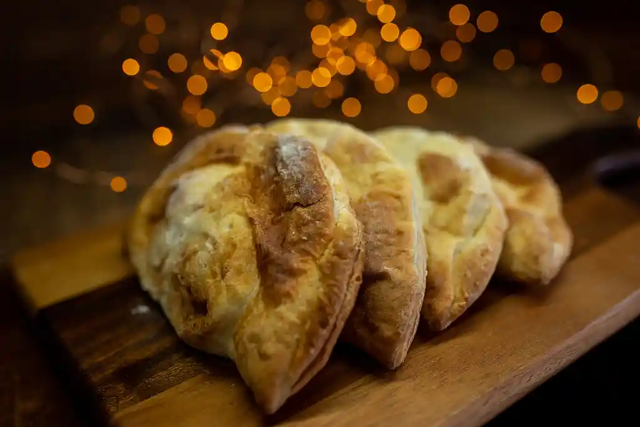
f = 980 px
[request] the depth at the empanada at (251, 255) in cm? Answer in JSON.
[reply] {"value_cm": 43.5}
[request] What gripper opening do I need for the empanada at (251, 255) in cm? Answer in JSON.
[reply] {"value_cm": 9.9}
